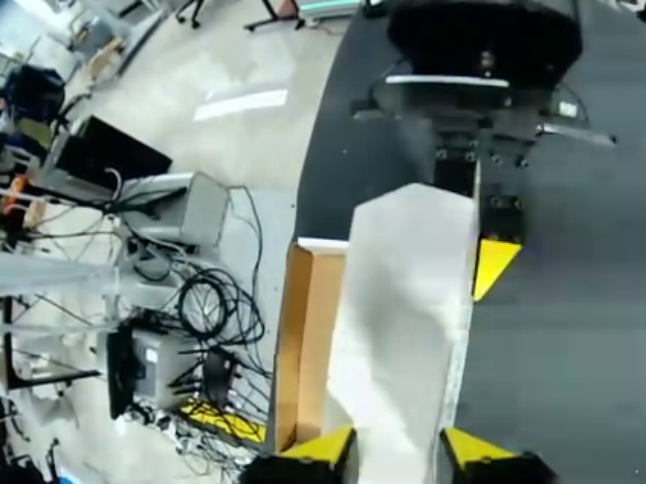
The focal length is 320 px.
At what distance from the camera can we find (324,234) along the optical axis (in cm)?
30.9

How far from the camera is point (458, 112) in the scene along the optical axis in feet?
0.446

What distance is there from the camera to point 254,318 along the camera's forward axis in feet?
3.384

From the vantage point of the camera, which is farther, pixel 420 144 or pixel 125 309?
pixel 125 309

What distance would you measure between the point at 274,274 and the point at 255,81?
1006mm

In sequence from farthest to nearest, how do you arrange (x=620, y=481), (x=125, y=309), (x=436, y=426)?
(x=125, y=309) → (x=620, y=481) → (x=436, y=426)

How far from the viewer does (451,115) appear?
139mm

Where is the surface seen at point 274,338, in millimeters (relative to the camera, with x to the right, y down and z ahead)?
(-167, 306, 1011)

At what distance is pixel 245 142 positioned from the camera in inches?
53.15

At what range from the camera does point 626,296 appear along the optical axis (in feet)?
0.659

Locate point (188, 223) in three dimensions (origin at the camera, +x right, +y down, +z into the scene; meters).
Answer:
(-0.437, -0.075, 0.976)

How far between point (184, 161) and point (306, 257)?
1.434 metres

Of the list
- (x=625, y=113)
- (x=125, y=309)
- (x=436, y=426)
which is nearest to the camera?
(x=436, y=426)

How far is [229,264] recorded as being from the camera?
1109mm

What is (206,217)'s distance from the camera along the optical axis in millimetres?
1063

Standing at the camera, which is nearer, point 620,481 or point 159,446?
point 620,481

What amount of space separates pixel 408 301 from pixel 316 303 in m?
0.196

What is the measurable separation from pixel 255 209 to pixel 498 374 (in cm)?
100.6

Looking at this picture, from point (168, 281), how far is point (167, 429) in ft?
2.260

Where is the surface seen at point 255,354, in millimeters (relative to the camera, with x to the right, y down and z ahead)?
(-238, 367, 1018)

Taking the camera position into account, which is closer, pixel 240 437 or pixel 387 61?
pixel 387 61

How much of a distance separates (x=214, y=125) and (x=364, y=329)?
1.581 m

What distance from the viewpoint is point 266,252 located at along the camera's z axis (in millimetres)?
1076
